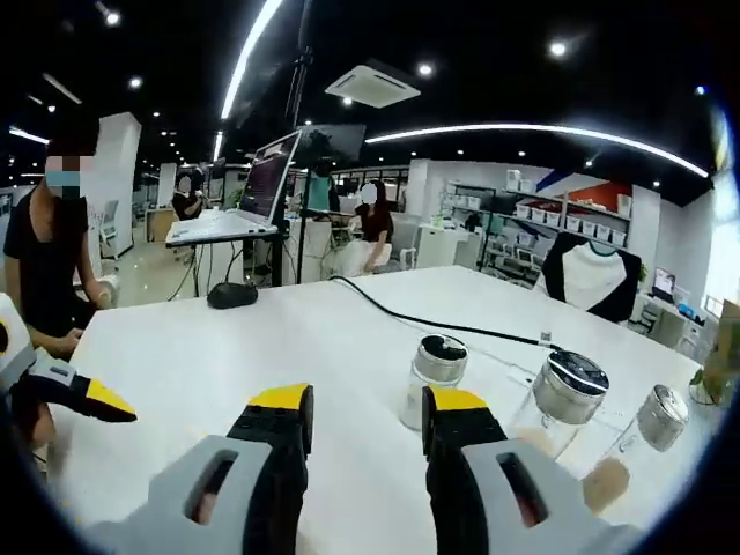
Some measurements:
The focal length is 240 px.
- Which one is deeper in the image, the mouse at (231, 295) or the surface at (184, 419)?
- The mouse at (231, 295)
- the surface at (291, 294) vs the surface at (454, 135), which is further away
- The surface at (454, 135)
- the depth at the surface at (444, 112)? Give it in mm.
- 3244 millimetres
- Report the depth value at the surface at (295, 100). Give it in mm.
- 569 millimetres
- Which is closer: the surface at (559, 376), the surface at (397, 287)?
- The surface at (559, 376)
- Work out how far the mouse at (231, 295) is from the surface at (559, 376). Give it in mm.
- 455 millimetres
